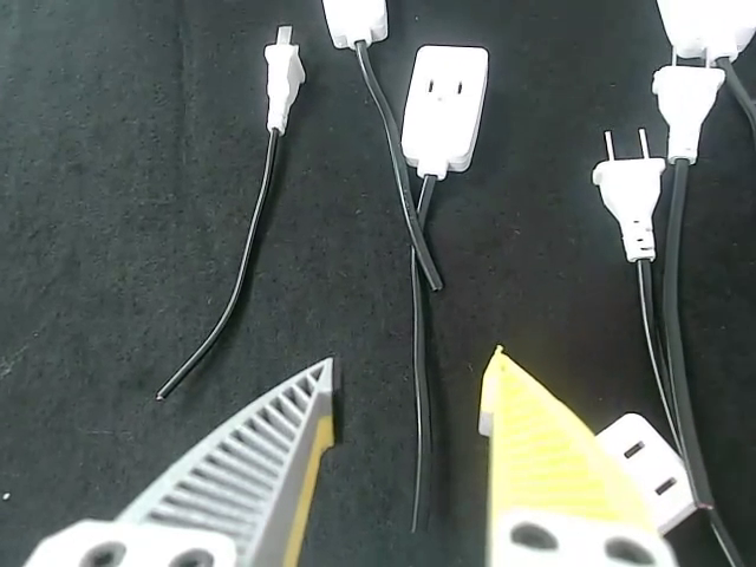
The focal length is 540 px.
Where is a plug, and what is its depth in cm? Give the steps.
Position in the image: (450, 76)
Edge pixels: (432, 173), (454, 48)
Span in the image = √((454 - 432)² + (173 - 48)²) = 127 px
Real span ≈ 5.3 cm
Distance from the camera = focal length · real span / span in the image = 540 · 5.3 / 127 = 22.5 cm
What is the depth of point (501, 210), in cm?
21.8
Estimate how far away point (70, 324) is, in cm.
22.9
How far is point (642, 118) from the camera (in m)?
0.224
